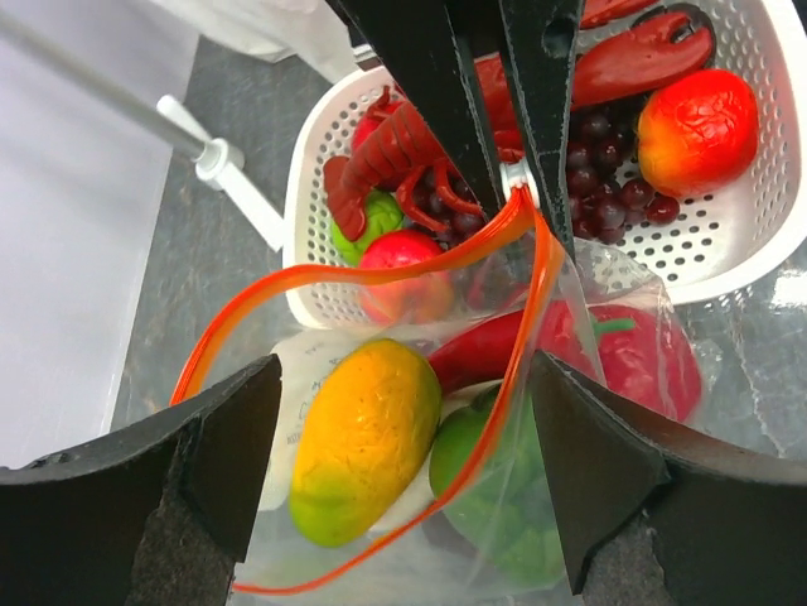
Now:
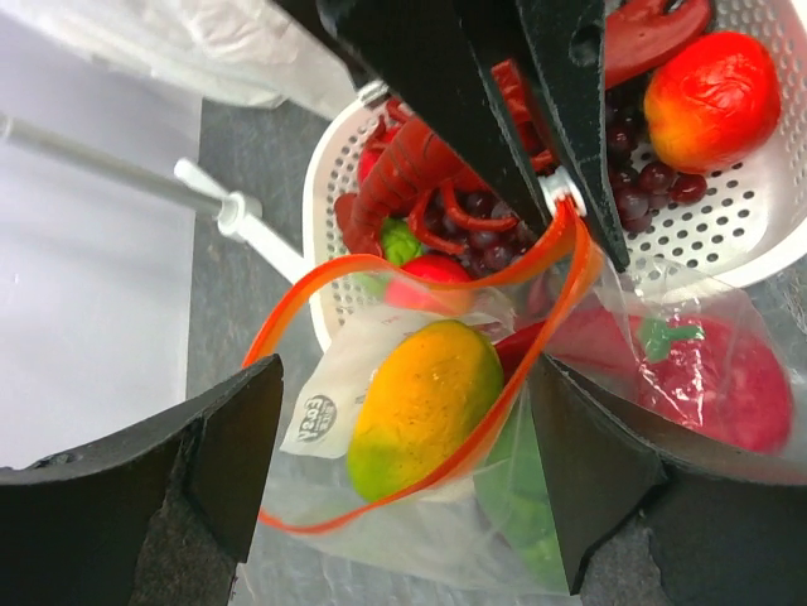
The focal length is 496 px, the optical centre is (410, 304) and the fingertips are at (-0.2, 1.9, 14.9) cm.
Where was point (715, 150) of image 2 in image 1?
[693, 176]
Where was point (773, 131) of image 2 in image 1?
[746, 171]
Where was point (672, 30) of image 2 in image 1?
[675, 58]
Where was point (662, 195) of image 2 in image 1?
[638, 211]
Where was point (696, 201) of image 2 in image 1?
[667, 223]
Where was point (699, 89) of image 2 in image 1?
[690, 116]
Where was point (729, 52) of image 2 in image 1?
[722, 88]
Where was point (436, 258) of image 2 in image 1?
[417, 234]
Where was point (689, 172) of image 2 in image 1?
[666, 193]
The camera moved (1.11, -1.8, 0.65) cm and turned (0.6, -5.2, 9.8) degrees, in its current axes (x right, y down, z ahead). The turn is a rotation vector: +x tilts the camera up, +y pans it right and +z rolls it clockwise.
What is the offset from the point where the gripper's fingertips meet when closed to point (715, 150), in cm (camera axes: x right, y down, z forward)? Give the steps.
Same point in image 1: (693, 176)
Lens distortion: small
Without the rotation = (693, 176) rotated by (-0.6, 5.2, -9.8) degrees = (727, 122)
Disparity in y = 122 - 150 = -28 px
Pixels from centre = 122 - 304 = -182 px
Depth = (focal length * move down - pixels from centre * move ahead) / disparity = (496 * (-1.8) - (-182) * 0.65) / (-28) = (-892.8 - (-118.3)) / (-28) = -774.5 / (-28) = 27.7 cm
Right of the camera ~ 17.3 cm
Down from the camera ~ -8.7 cm
From the fingertips = (right, down, depth) - fingertips = (17.3, -8.7, 27.7) - (-0.2, 1.9, 14.9) = (17.5, -10.6, 12.8) cm
Between the fingers? no
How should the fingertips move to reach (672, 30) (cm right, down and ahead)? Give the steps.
Same point in image 1: (675, 58)
Lens distortion: small
Without the rotation = (675, 58) rotated by (-0.6, 5.2, -9.8) degrees = (685, 5)
Disparity in y = 5 - 30 = -25 px
Pixels from centre = 5 - 304 = -299 px
Depth = (focal length * move down - pixels from centre * move ahead) / disparity = (496 * (-1.8) - (-299) * 0.65) / (-25) = (-892.8 - (-194.35)) / (-25) = -698.45 / (-25) = 27.9 cm
Right of the camera ~ 14.9 cm
Down from the camera ~ -15.6 cm
From the fingertips = (right, down, depth) - fingertips = (14.9, -15.6, 27.9) - (-0.2, 1.9, 14.9) = (15.1, -17.5, 13.0) cm
Between the fingers? no
